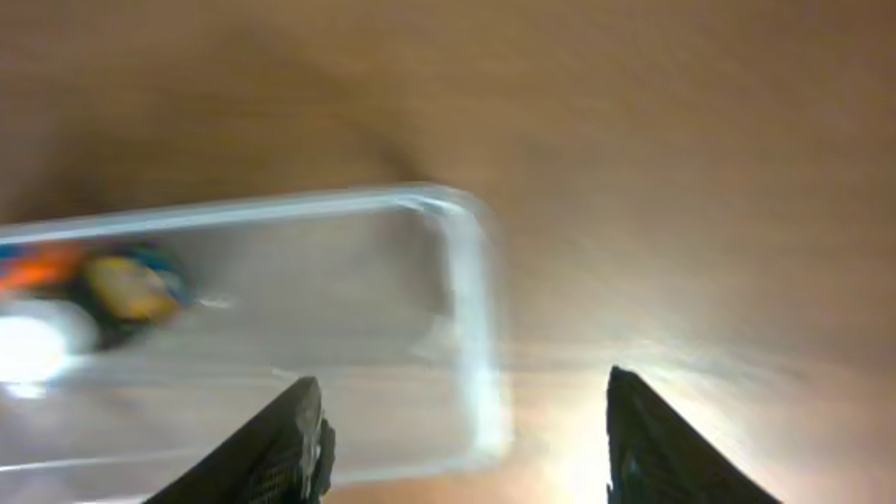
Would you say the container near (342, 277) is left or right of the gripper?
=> My answer: left.
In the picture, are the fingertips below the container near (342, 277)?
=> Yes.
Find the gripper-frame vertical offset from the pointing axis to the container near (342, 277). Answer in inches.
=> It's 3.8 in down in the gripper's frame.
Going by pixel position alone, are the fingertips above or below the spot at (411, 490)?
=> The fingertips appear above the spot at (411, 490) in the image.
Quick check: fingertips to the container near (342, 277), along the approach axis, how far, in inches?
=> About 8.1 in.
